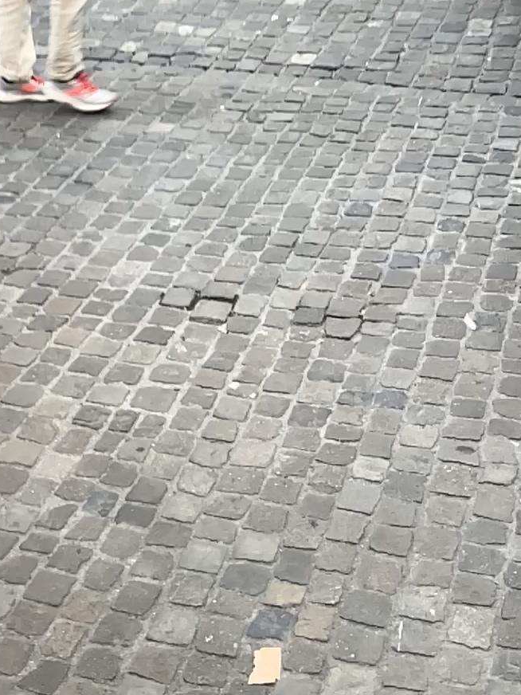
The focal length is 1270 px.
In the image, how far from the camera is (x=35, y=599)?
268cm

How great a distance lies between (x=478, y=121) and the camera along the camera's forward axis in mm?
4782

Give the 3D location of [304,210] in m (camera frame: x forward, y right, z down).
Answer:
(4.19, 0.14, -0.45)

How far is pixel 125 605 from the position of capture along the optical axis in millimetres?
2663

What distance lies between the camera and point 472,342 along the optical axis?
11.4 ft

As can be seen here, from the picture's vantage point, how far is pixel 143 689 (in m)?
2.46

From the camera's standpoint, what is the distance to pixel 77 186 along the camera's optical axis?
173 inches

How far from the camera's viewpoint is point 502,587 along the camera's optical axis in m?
2.67

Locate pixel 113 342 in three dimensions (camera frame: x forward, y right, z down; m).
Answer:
(3.54, -0.41, -0.01)

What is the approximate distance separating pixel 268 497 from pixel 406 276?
1.11 metres

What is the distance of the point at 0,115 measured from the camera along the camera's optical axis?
494 centimetres

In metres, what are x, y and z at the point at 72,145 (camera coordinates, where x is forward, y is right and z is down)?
(4.70, -0.70, -0.75)

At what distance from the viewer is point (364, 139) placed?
4672 mm
